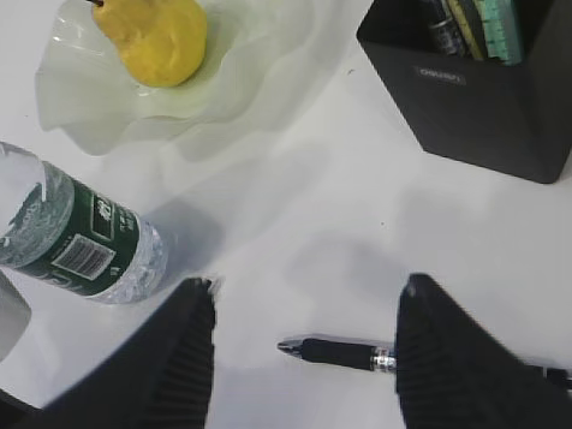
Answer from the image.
If the gripper visits the yellow pear and then comes home, is the homeward part of the trip rightward as seen from the wrist camera?

Yes

Does the yellow pear come after or before the image centre in a left-to-right scan?

Before

